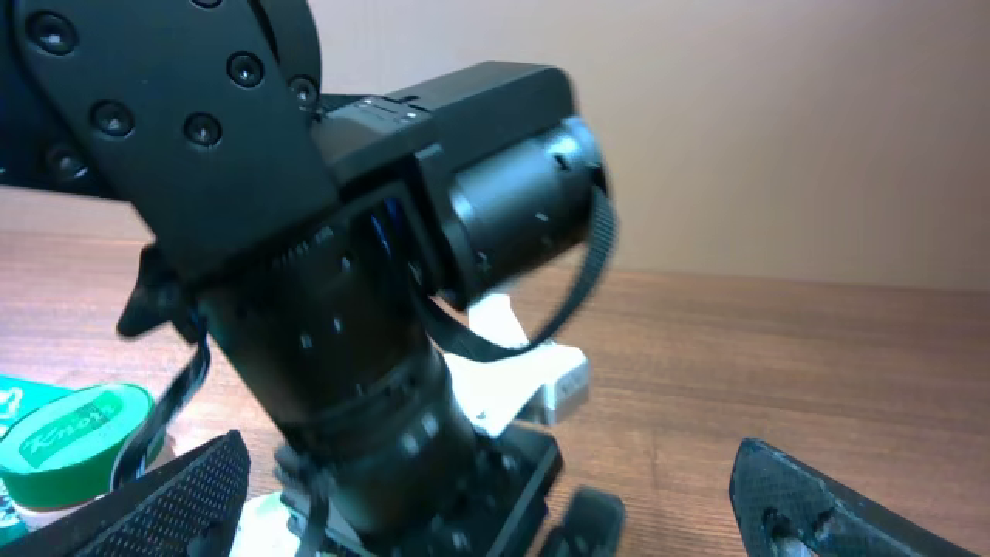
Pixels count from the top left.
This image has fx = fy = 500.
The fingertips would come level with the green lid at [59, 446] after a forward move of 11.0 cm.
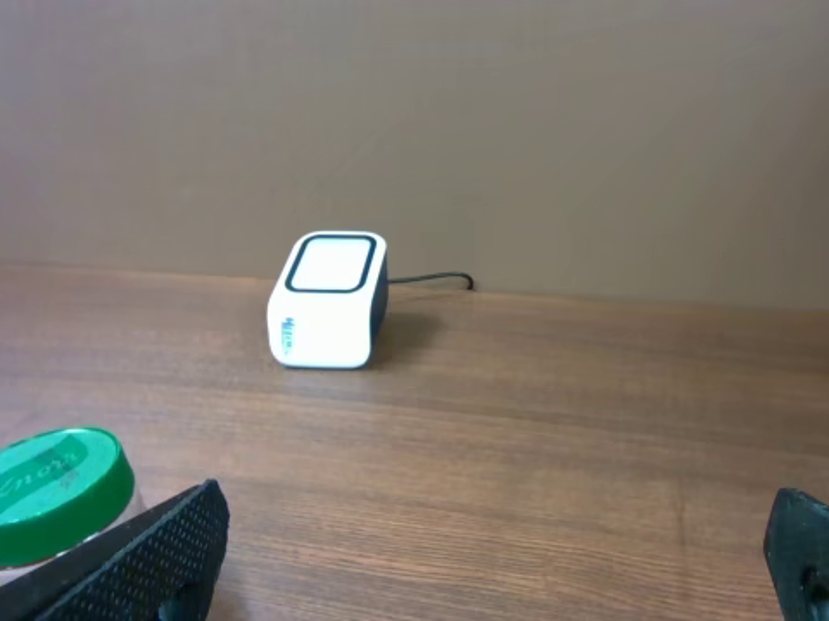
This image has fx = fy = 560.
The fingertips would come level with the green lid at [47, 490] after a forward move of 11.4 cm.
